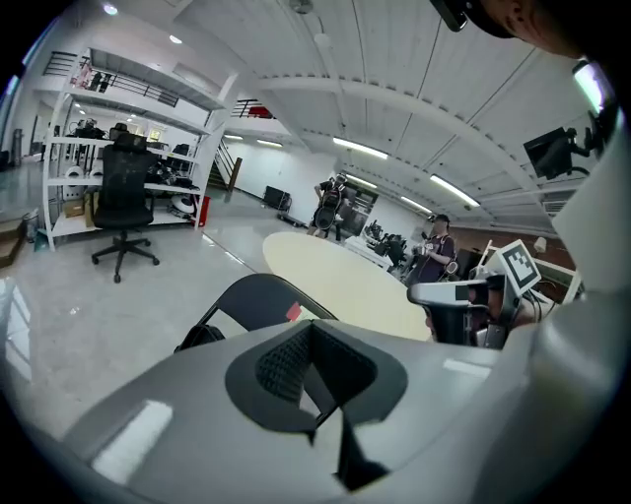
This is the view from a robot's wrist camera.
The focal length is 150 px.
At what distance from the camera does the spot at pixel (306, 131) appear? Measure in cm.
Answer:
That's 356.2 cm.
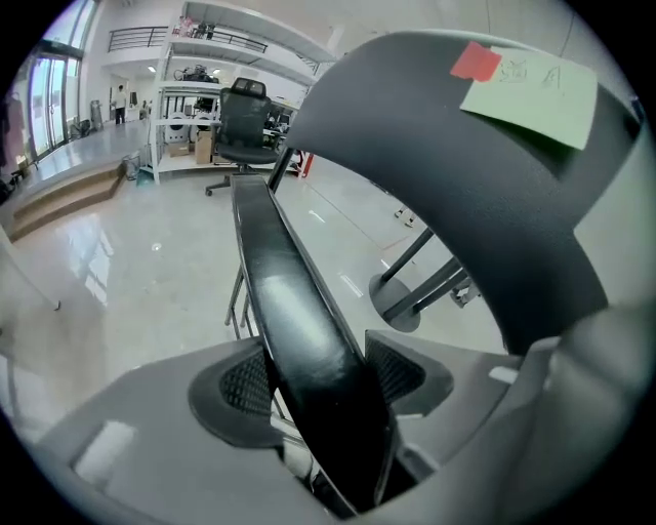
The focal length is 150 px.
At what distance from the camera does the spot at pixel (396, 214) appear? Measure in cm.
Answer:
That's 297.6 cm.
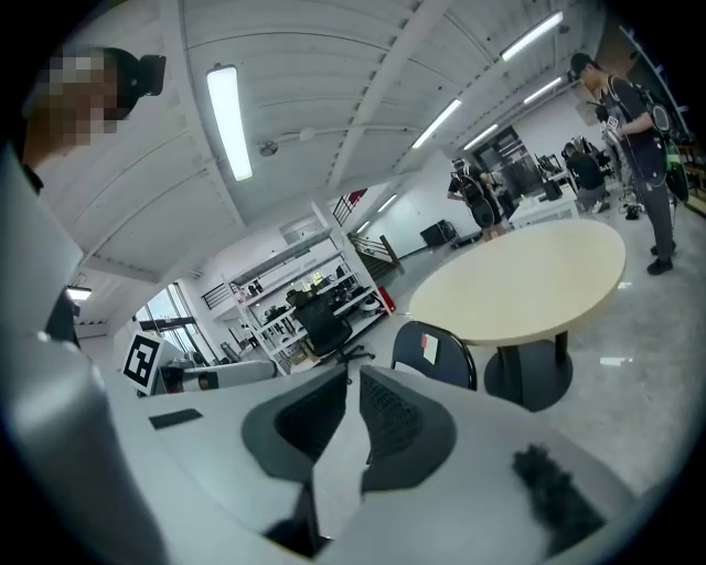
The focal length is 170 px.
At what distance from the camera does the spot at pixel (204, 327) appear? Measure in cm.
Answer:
That's 536.6 cm.
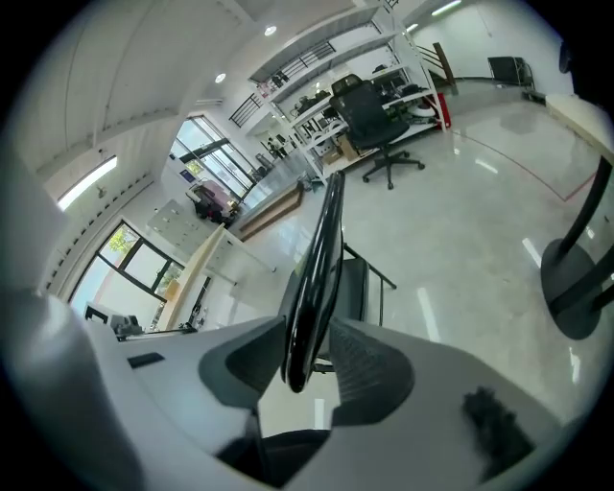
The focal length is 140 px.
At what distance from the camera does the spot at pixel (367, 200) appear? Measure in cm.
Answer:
That's 136.0 cm.
